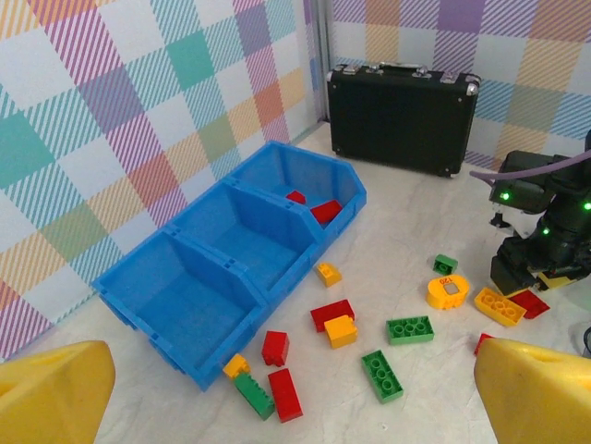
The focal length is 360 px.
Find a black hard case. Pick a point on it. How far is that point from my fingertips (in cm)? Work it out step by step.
Where the fingertips would meet: pixel (293, 360), depth: about 9.3 cm
Black hard case: pixel (397, 116), depth: about 74.5 cm
Ahead = object depth - fingertip depth = 74.5 - 9.3 = 65.2 cm
Right of the fingertips: about 22.0 cm
Down from the fingertips: about -25.6 cm
Straight-line distance = sqrt(ahead^2 + right^2 + down^2) = sqrt(65.2^2 + 22.0^2 + (-25.6)^2) = 73.4 cm
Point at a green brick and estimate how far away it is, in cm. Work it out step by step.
Position in the image: (382, 378)
Edge pixels: (370, 353), (393, 399)
Apparent size = sqrt((393 - 370)^2 + (399 - 353)^2) = 51 px
Real size: about 6.7 cm
Depth = focal length * real size / apparent size = 360 * 6.7 / 51 = 47.3 cm
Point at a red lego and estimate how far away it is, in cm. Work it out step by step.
Position in the image: (288, 406)
Edge pixels: (277, 372), (292, 419)
Apparent size = sqrt((292 - 277)^2 + (419 - 372)^2) = 49 px
Real size: about 6.5 cm
Depth = focal length * real size / apparent size = 360 * 6.5 / 49 = 47.8 cm
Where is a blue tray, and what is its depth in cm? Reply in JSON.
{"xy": [199, 286], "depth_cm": 67.9}
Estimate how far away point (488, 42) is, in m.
0.71
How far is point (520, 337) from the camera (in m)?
0.53
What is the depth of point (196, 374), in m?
0.50
